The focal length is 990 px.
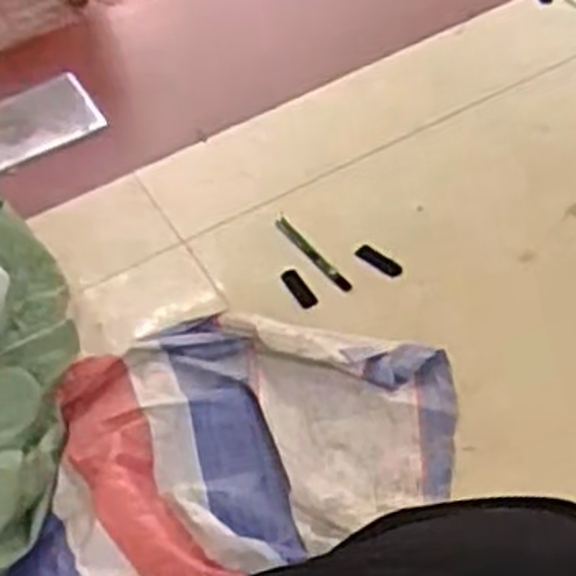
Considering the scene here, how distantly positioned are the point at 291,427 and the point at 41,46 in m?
0.68

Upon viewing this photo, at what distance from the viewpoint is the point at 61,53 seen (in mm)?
1271

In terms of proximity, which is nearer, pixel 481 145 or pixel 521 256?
pixel 521 256

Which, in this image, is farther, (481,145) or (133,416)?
(481,145)

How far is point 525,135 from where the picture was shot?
110.4 cm

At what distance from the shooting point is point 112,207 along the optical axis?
107.9 centimetres

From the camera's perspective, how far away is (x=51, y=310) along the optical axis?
0.97m

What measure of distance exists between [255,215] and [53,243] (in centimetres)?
20.9

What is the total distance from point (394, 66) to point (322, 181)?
0.23 metres

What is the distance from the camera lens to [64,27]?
51.82 inches

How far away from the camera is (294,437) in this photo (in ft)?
2.79

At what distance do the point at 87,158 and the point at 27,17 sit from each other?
0.27m

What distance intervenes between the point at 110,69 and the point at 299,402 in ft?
1.82

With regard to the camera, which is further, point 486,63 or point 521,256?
point 486,63

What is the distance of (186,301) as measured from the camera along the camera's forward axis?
1.00 metres

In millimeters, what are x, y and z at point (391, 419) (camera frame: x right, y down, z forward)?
(92, 116, 863)

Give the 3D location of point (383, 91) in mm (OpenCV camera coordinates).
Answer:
(114, -233, 1179)

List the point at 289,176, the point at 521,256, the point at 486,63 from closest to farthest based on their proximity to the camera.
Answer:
the point at 521,256, the point at 289,176, the point at 486,63

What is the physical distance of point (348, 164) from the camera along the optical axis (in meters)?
1.09

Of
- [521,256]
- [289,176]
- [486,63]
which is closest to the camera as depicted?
[521,256]

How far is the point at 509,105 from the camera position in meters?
1.15

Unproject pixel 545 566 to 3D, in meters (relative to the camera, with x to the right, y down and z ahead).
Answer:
(0.086, 0.093, 0.318)

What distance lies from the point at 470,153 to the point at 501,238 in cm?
13.0
